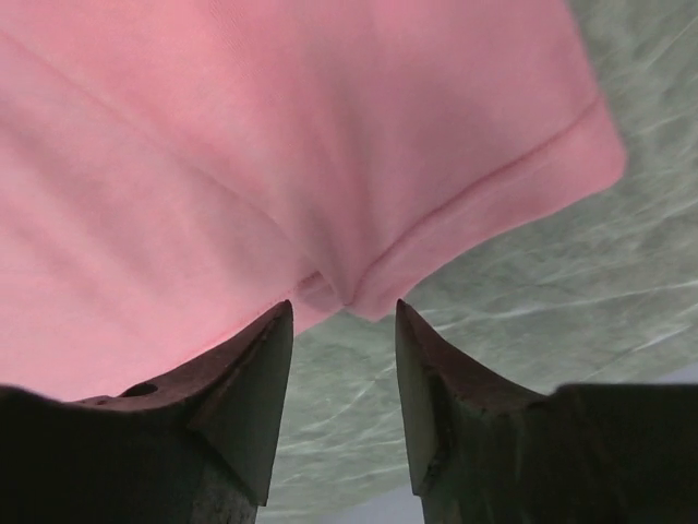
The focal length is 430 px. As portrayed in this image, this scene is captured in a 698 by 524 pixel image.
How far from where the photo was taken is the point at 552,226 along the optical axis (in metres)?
0.16

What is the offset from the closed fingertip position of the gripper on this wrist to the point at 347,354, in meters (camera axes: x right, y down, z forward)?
(0.000, 0.026, 0.054)

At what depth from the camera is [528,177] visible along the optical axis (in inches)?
5.35

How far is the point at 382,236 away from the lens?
0.491 ft

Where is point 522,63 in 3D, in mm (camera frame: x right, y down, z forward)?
(43, -51, 112)

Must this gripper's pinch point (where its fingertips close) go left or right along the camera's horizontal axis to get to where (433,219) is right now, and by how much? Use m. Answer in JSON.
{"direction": "right", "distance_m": 0.031}

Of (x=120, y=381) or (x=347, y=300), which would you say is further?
(x=120, y=381)

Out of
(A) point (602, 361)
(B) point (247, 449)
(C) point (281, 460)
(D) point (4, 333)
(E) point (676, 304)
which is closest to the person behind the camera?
(B) point (247, 449)

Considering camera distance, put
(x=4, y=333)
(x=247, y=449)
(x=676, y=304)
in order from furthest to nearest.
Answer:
(x=676, y=304) → (x=4, y=333) → (x=247, y=449)

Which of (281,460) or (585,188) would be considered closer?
(585,188)

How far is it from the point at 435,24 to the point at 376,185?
0.156ft

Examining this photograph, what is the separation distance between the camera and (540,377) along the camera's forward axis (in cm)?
25.4

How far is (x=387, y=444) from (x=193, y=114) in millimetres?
256

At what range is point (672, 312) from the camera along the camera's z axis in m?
0.22

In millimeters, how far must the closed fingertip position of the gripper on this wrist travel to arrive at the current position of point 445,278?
49

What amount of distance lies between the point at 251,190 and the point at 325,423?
0.17 metres

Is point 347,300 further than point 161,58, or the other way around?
point 347,300

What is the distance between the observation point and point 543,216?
0.482 ft

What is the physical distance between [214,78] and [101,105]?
1.13 inches

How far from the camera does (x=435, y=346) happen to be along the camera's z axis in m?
0.10

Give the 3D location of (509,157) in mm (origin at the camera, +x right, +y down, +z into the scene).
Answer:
(47, -32, 132)

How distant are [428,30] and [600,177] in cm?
7.5

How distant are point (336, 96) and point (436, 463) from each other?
0.09 m

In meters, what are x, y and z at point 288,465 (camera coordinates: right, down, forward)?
(-0.048, 0.143, 0.296)

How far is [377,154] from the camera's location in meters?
0.13

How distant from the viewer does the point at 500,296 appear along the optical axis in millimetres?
188

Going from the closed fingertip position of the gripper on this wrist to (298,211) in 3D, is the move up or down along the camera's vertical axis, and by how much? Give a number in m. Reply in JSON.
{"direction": "up", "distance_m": 0.034}
